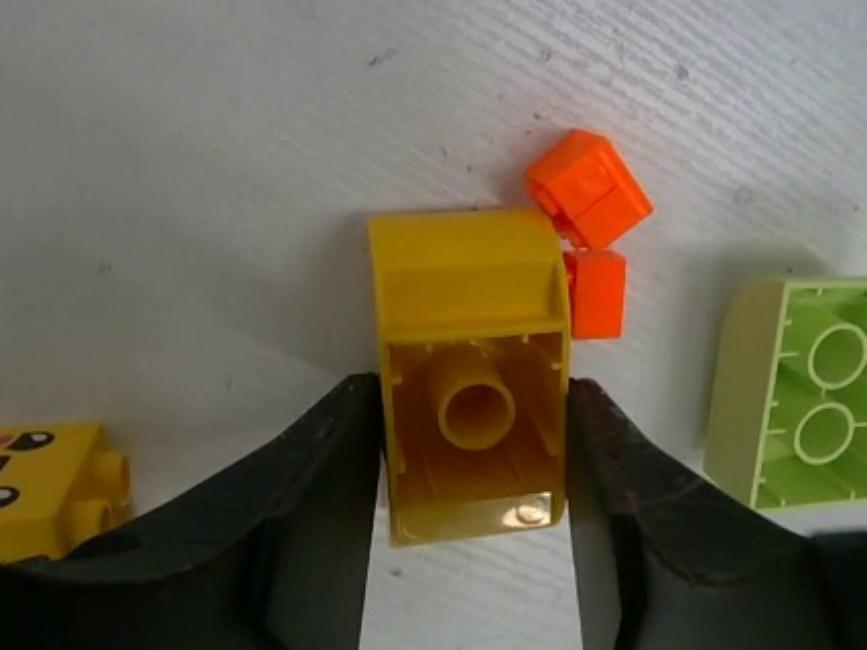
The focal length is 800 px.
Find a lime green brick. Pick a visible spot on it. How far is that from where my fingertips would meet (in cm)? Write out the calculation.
Where the fingertips would meet: at (469, 394), depth ~ 14.9 cm
Lime green brick: at (817, 352), depth ~ 15.3 cm
Ahead = object depth - fingertip depth = 15.3 - 14.9 = 0.4 cm
Right of the fingertips ~ 6.7 cm
Down from the fingertips ~ -0.8 cm
Distance = sqrt(ahead**2 + right**2 + down**2) = sqrt(0.4**2 + 6.7**2 + (-0.8)**2) = 6.8 cm
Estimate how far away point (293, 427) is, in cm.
11.5
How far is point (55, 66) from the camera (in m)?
0.123
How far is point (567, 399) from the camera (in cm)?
13.2
